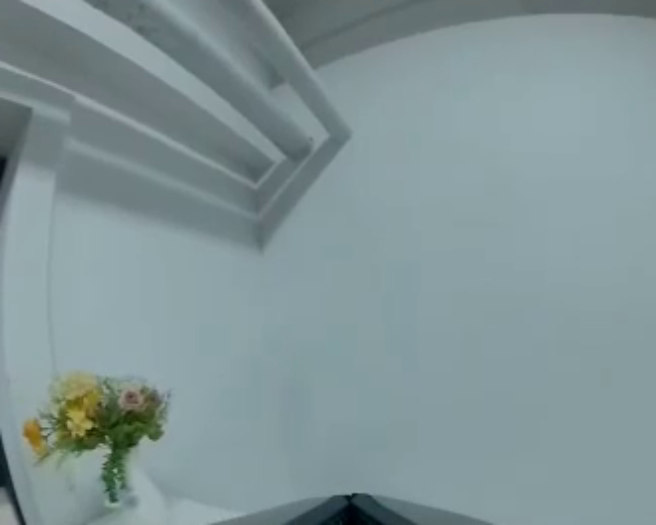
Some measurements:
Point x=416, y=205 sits 117.3 cm from the camera.
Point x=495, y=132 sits 110.6 cm from the camera.
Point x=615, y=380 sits 71.2 cm from the camera.
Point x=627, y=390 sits 68.3 cm from the camera.
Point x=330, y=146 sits 142.6 cm from the camera.
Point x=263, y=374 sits 125.1 cm from the camera.
